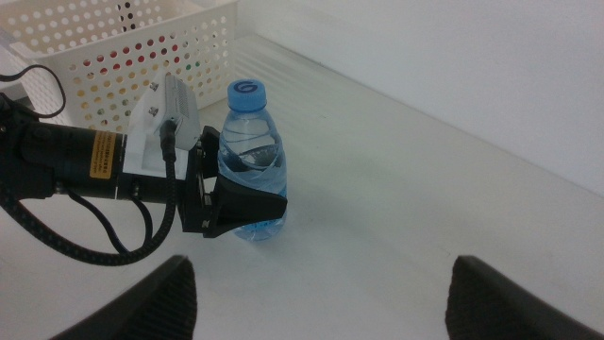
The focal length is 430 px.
Query: Would point (594, 71) be farther from the viewpoint than the bottle at (252, 155)? (Y/N)
Result: Y
Query: Please compute the straight-line distance between point (18, 213) and the bottle at (252, 155). [cm]
Result: Approximately 17 centimeters.
Query: I'm wondering how far point (183, 245) is from point (166, 288). [cm]
Result: They're about 34 centimeters apart.
Query: Point (594, 71) is how far from point (289, 56) (cm)?
Result: About 48 centimeters, straight-line.
Query: What's the range from the camera to point (166, 288) (cm)?
Result: I'd estimate 10 centimeters.
Query: Please compare point (441, 122) and point (183, 245) and say which is nearer to the camera.
Result: Point (183, 245) is nearer.
